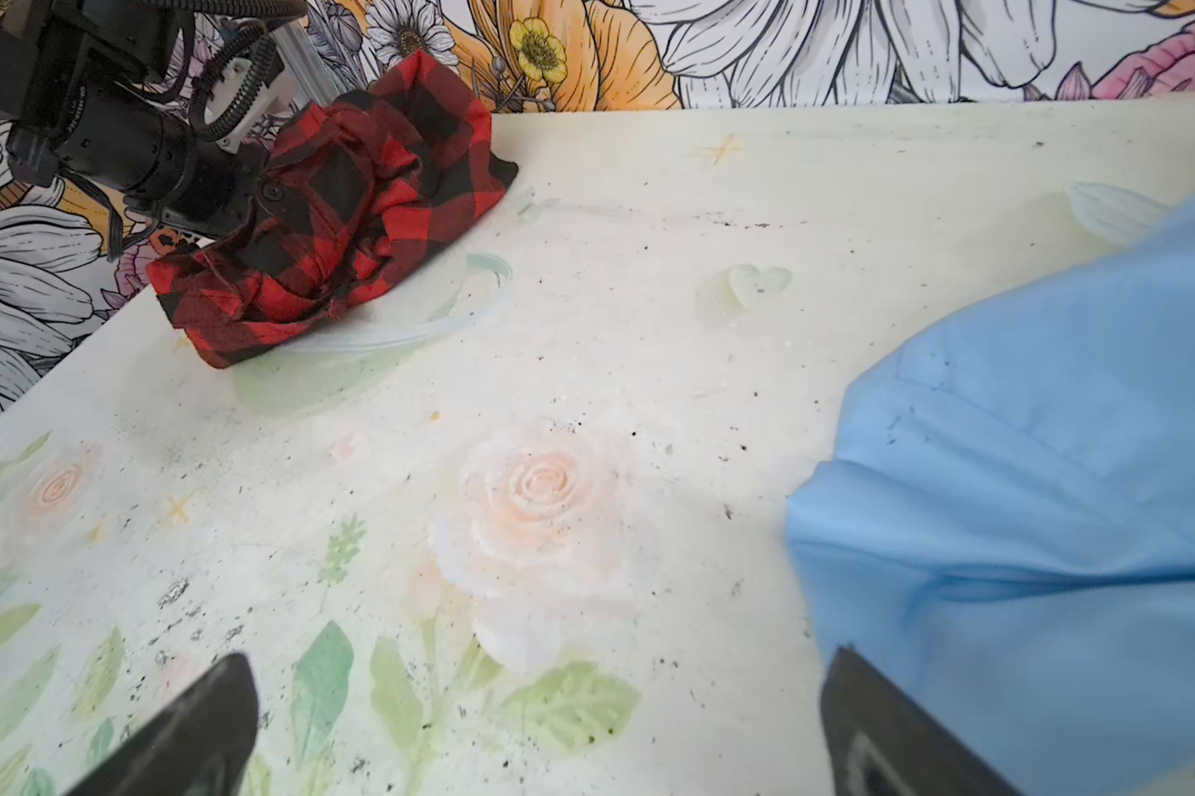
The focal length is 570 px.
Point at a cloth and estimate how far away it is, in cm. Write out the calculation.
Pixel: (386, 173)
Edge pixels: (179, 328), (476, 101)
Size in the image = √((476 - 179)² + (328 - 101)²) = 374 px
Physical size ≈ 26.6 cm
Distance = focal length · physical size / size in the image = 570 · 26.6 / 374 = 40.5 cm
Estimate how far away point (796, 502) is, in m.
0.215
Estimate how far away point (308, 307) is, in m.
0.415
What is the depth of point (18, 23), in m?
0.294
